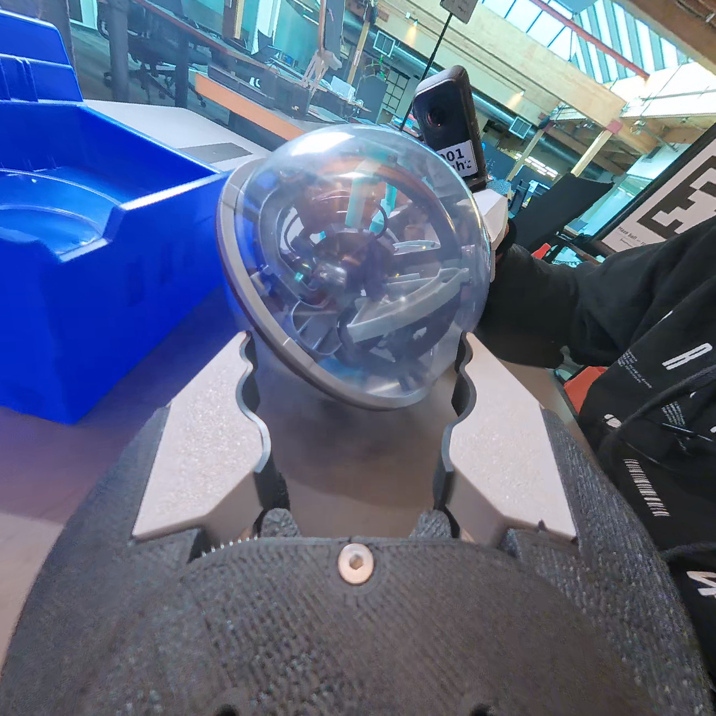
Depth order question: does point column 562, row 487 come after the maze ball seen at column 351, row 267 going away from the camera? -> no
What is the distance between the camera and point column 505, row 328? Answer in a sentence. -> Point column 505, row 328 has a depth from the camera of 40.5 cm.
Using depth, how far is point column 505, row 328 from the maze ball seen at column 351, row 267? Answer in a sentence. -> A string stretched from point column 505, row 328 to the maze ball seen at column 351, row 267 would measure 34.6 cm.
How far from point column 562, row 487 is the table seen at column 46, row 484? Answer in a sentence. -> Between the table seen at column 46, row 484 and point column 562, row 487, the distance is 18.3 cm.
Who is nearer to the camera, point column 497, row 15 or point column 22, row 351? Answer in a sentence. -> When point column 497, row 15 and point column 22, row 351 are compared by distance to the camera, the closer is point column 22, row 351.
